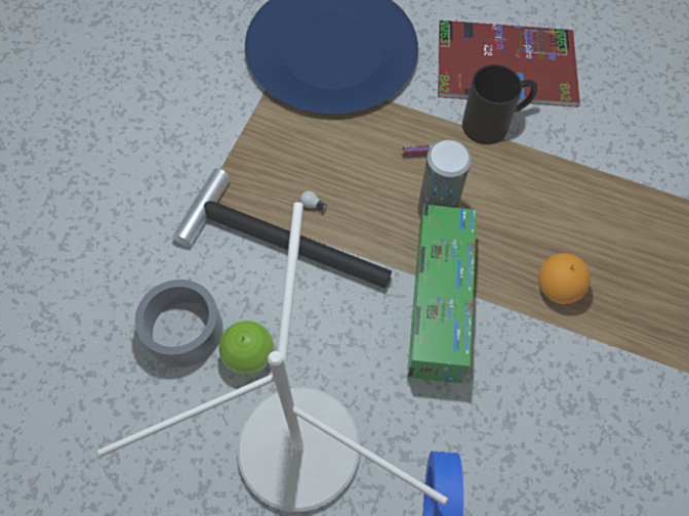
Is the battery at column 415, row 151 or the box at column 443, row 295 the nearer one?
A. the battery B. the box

B

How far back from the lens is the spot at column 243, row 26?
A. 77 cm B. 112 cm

B

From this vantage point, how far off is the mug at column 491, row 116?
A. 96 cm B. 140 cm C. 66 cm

A

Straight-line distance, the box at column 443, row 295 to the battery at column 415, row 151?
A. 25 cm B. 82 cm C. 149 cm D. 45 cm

A

